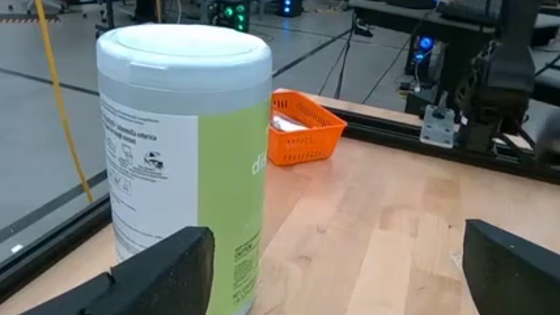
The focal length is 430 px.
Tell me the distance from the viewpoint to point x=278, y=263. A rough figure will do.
41 cm.
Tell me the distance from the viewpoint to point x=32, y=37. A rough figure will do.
434 cm.
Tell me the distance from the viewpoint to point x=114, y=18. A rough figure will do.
461 cm.
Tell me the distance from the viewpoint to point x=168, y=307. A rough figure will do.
8 cm.
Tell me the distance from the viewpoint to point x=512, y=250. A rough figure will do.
8 cm.
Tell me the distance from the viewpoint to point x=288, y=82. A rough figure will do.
340 cm.
